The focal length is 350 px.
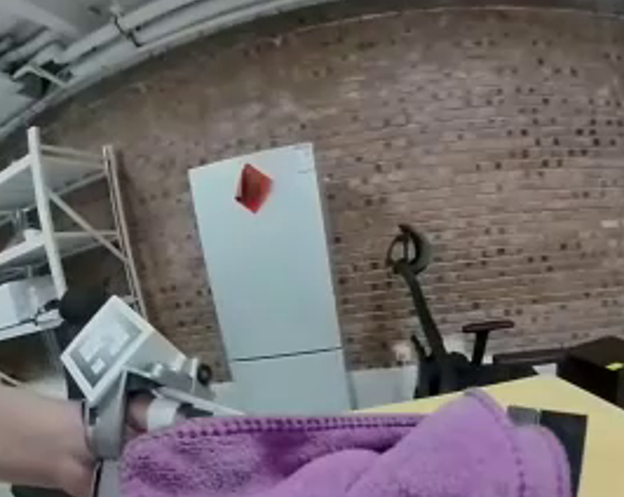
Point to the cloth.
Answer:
(350, 474)

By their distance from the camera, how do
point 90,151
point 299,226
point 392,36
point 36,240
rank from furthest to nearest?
point 90,151
point 392,36
point 36,240
point 299,226

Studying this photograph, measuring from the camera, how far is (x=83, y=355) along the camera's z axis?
21.7cm

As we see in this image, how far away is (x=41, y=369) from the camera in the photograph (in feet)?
6.925

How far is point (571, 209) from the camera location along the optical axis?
1.677 m

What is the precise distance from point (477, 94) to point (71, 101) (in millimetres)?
2399

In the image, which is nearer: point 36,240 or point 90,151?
point 36,240

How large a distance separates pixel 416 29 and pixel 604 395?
1947mm

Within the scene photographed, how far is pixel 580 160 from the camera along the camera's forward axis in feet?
5.462

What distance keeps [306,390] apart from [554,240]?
4.891ft

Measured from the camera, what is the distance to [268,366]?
1.382 meters

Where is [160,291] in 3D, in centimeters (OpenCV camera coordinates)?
(-91.0, 22.9, 208.2)

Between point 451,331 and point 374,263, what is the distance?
0.556 m

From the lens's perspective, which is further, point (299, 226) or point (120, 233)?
point (120, 233)

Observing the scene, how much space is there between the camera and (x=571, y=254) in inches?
66.05

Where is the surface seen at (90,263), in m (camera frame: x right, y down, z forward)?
(-1.411, 0.034, 2.141)

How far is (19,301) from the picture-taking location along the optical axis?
165.8cm

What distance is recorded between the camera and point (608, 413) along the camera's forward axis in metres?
0.503
